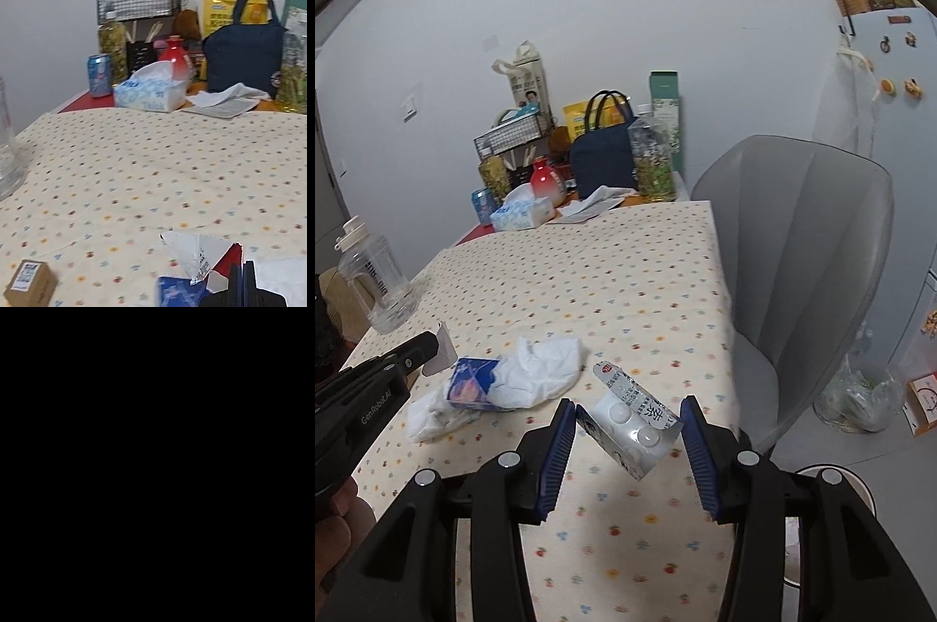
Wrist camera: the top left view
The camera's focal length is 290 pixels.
Input: Camera-to-point at (x=38, y=39) range?
Output: 109 centimeters
Input: distance camera the navy bag at pixel (x=243, y=56)
Output: 64 centimeters
Input: If I drew a straight line from the floral tablecloth at pixel (x=191, y=169) to the small brown box at pixel (x=31, y=287), how long would it be?
Output: 26 centimeters
